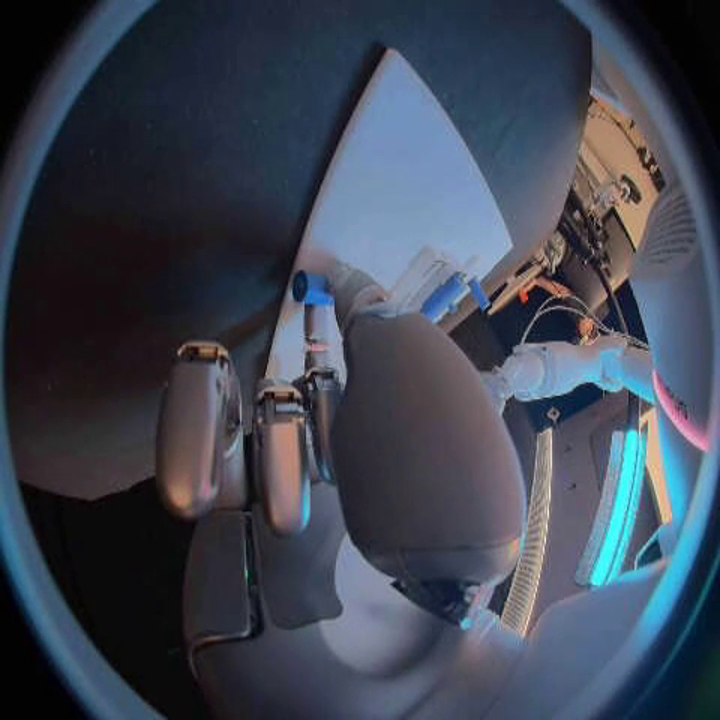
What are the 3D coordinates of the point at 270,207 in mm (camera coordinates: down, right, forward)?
(-52, -36, 73)

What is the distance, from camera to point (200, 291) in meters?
0.081

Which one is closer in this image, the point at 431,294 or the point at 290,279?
the point at 290,279

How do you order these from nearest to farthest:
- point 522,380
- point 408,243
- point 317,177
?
point 317,177
point 408,243
point 522,380

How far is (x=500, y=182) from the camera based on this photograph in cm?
12.4

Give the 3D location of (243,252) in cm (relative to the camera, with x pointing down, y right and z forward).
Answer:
(-4.0, -5.3, 8.2)

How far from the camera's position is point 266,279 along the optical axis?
10.3 cm

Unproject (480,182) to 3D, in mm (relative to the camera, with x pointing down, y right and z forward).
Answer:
(-110, 97, 116)

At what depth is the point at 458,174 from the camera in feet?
0.336

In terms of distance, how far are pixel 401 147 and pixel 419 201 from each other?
3.9 cm

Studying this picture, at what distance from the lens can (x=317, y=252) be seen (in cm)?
10.5

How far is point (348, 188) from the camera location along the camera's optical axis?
82 millimetres

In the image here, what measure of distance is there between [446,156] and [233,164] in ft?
0.361

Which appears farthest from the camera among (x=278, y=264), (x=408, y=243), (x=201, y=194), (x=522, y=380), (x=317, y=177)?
(x=522, y=380)

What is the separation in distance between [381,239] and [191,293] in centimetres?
11.4

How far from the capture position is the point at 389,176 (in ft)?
0.281

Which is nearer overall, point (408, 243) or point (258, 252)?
point (258, 252)

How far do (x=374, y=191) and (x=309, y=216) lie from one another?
0.035 m

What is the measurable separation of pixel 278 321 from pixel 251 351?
34mm

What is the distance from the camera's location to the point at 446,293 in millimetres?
191

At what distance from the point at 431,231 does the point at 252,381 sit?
19.5 cm

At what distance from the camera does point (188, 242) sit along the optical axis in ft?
0.198

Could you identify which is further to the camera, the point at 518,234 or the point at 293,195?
the point at 518,234
